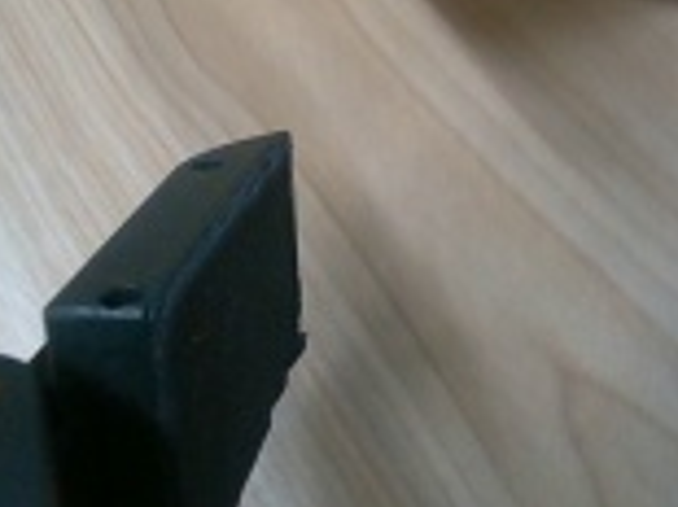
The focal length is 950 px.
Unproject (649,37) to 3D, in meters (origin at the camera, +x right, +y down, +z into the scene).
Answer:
(0.044, -0.031, 0.129)

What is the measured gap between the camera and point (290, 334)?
98mm

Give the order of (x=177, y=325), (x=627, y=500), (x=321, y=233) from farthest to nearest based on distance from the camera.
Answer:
(x=321, y=233) → (x=627, y=500) → (x=177, y=325)

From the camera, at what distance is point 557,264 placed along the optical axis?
0.380 ft

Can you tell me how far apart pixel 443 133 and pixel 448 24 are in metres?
0.019

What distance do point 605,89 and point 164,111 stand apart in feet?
0.202

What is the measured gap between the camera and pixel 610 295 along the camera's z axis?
4.45 inches

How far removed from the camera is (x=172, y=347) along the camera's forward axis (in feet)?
0.225

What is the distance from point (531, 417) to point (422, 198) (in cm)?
3.2

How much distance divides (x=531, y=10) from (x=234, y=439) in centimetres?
8.2

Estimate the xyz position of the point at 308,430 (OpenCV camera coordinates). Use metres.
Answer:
(-0.003, 0.020, 0.113)

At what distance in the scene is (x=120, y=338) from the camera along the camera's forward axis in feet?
0.221

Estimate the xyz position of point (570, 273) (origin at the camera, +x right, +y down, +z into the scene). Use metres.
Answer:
(0.029, 0.002, 0.115)

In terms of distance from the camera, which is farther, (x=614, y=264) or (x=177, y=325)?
(x=614, y=264)

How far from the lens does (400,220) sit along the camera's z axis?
12.2 cm

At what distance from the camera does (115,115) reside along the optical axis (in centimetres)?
13.8

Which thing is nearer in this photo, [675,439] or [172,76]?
[675,439]

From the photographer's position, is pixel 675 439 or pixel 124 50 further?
pixel 124 50

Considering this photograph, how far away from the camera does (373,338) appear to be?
0.116 meters

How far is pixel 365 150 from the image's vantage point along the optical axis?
0.420 feet

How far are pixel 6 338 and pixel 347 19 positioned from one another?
62mm

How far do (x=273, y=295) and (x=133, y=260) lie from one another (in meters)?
0.018

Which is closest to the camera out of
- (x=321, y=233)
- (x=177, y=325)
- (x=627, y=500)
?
(x=177, y=325)
